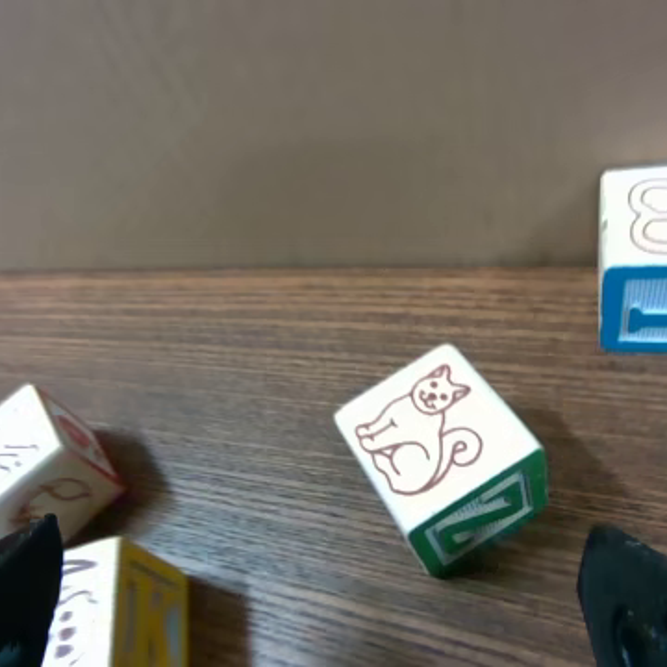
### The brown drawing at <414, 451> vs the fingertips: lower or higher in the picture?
In the picture, the brown drawing at <414, 451> appears higher than the fingertips.

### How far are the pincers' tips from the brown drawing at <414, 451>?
About 30 millimetres straight-line.

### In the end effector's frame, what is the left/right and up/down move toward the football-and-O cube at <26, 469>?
The gripper should go 72 millimetres left and 21 millimetres down.

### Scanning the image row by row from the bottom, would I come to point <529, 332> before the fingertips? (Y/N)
N.

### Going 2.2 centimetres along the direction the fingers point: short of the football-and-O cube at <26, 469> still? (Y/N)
Y.

